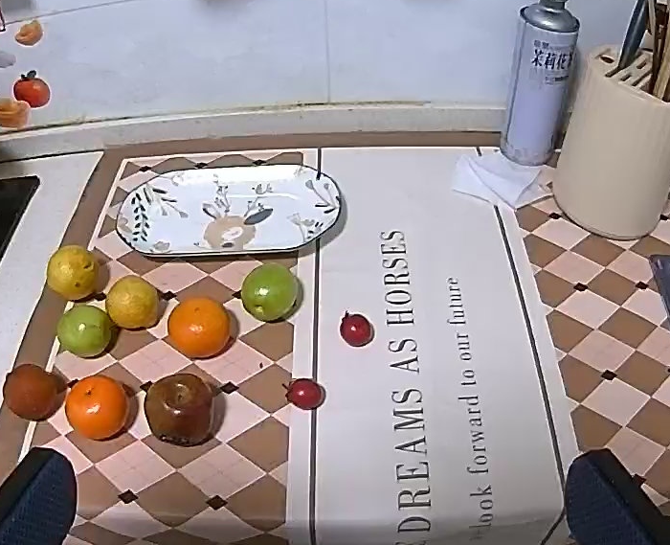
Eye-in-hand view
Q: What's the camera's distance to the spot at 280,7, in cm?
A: 71.6 cm.
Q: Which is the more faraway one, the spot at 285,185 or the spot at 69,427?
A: The spot at 285,185.
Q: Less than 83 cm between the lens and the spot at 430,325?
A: Yes.
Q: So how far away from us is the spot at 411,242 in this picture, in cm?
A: 69.6 cm.
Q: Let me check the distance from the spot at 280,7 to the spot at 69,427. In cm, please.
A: 56.7 cm.
